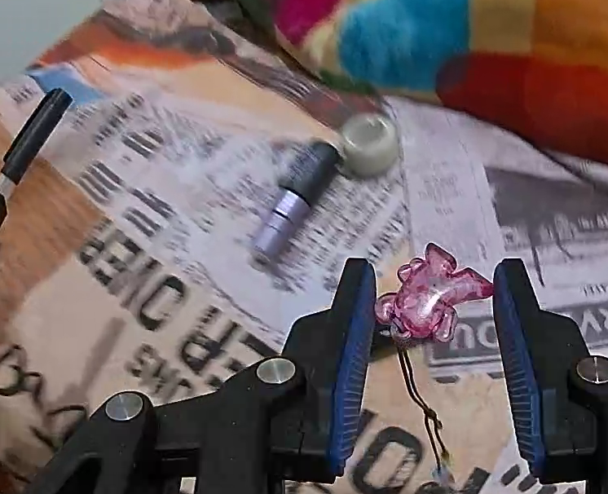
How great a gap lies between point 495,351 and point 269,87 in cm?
30.1

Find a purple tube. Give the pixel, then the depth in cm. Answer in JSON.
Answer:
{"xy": [293, 205], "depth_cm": 32.6}

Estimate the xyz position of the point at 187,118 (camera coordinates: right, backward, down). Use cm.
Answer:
(-10.8, -43.9, -11.1)

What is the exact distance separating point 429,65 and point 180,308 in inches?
11.25

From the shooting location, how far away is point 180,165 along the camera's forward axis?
0.405 m

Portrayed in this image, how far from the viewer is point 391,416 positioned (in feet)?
0.815

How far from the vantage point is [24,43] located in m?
1.065

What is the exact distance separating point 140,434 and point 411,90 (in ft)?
1.359

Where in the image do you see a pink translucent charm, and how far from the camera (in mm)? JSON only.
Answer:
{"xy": [430, 302], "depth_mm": 128}

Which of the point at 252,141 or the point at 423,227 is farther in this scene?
the point at 252,141

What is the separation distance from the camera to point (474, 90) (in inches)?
15.09

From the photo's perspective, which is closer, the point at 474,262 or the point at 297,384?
the point at 297,384

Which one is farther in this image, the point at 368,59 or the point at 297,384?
the point at 368,59

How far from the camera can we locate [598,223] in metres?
0.272

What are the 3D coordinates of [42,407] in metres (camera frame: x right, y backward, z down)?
(-0.193, -0.316, 0.121)

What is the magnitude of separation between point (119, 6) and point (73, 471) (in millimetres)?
741

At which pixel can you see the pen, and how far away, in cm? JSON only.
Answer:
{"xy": [35, 127], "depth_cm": 20.0}

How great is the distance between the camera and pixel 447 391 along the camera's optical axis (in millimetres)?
247

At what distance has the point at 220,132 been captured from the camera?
41.4 cm

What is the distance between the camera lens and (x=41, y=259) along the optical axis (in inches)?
15.27

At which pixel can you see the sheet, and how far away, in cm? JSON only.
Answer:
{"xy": [605, 306], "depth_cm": 24.3}
